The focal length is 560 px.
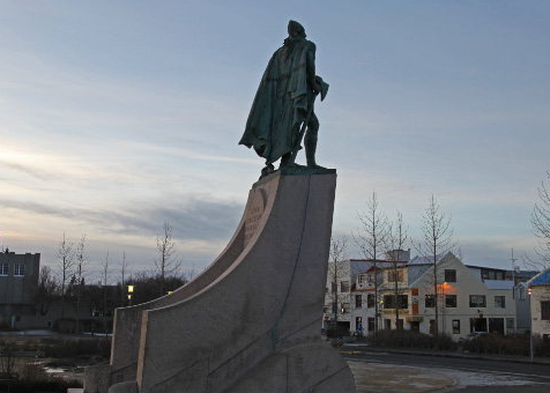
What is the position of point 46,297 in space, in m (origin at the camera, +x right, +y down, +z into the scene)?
(-30.63, 13.59, 75.41)

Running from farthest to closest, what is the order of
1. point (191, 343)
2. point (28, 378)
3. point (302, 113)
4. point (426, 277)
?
point (426, 277)
point (28, 378)
point (302, 113)
point (191, 343)

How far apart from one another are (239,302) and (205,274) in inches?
70.9

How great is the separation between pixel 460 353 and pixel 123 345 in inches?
1238

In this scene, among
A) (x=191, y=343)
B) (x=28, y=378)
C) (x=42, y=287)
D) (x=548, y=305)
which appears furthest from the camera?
(x=42, y=287)

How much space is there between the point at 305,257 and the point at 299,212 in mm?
725

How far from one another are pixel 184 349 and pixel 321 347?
7.40 ft

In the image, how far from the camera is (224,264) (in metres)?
9.74

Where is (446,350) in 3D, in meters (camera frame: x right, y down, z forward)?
(11.67, 10.49, 37.81)

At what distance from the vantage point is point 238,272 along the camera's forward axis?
807cm

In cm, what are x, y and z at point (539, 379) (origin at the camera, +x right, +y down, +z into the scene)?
(1015, 704, 2132)

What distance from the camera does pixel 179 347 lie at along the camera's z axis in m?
7.33

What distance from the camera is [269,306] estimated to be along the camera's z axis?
8.34 meters

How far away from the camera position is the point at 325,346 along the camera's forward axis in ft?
28.2

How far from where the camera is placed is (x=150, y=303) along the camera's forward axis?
32.1ft

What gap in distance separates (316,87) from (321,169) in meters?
1.52

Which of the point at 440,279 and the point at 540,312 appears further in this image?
the point at 440,279

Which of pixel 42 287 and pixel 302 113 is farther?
pixel 42 287

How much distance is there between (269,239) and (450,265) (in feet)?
171

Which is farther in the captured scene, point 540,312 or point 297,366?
point 540,312

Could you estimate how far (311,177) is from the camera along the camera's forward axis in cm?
923

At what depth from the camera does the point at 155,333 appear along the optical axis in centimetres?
714

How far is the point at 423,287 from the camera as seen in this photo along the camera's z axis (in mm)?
56277
